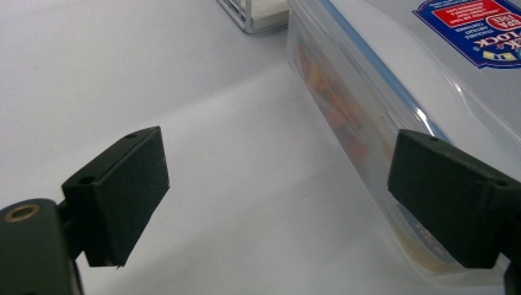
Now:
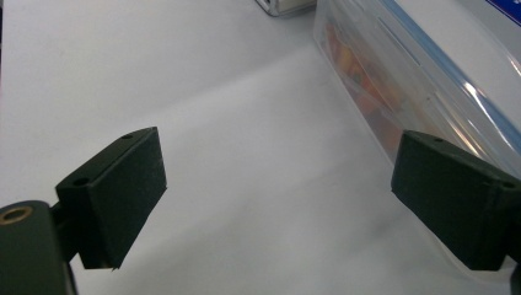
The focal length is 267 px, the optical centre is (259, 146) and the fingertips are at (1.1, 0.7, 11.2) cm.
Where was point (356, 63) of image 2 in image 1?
[323, 81]
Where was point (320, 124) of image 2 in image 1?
[293, 138]
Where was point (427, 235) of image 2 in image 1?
[392, 242]
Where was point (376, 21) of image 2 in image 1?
[337, 45]
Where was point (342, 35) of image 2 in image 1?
[310, 54]
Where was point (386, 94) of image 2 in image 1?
[349, 111]
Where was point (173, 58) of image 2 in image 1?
[153, 73]
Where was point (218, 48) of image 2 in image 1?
[196, 64]
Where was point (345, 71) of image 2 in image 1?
[315, 88]
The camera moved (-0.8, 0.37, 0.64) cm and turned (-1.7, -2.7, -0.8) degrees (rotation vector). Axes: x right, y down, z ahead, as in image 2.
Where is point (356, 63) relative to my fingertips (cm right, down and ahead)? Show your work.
Same point in image 1: (323, 81)
Lens distortion: small
Corrected for the turn = (323, 81) rotated by (1.7, 2.7, 0.8) degrees = (338, 73)
Shift in x = 338 - 356 = -18 px
Pixels from centre = 338 - 259 = 79 px
Depth = (focal length * move right - pixels from centre * move ahead) / shift = (267 * (-0.8) - 79 * 0.64) / (-18) = (-213.6 - 50.56) / (-18) = -264.16 / (-18) = 14.7 cm
Right of the camera = (x - centre x) * depth / focal length = (356 - 259) * 14.7 / 267 = 5.3 cm
Down from the camera = (y - centre y) * depth / focal length = (63 - 146) * 14.7 / 267 = -4.6 cm
From the fingertips = (right, down, depth) - fingertips = (5.3, -4.6, 14.7) - (1.1, 0.7, 11.2) = (4.2, -5.3, 3.5) cm
Between the fingers? no
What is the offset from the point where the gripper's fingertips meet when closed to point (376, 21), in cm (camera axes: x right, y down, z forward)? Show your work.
Same point in image 1: (337, 45)
Lens distortion: small
Corrected for the turn = (337, 45) rotated by (1.7, 2.7, 0.8) degrees = (353, 35)
Shift in x = 353 - 376 = -23 px
Pixels from centre = 353 - 259 = 94 px
Depth = (focal length * move right - pixels from centre * move ahead) / shift = (267 * (-0.8) - 94 * 0.64) / (-23) = (-213.6 - 60.16) / (-23) = -273.76 / (-23) = 11.9 cm
Right of the camera = (x - centre x) * depth / focal length = (376 - 259) * 11.9 / 267 = 5.2 cm
Down from the camera = (y - centre y) * depth / focal length = (21 - 146) * 11.9 / 267 = -5.6 cm
From the fingertips = (right, down, depth) - fingertips = (5.2, -5.6, 11.9) - (1.1, 0.7, 11.2) = (4.1, -6.3, 0.7) cm
Between the fingers? no
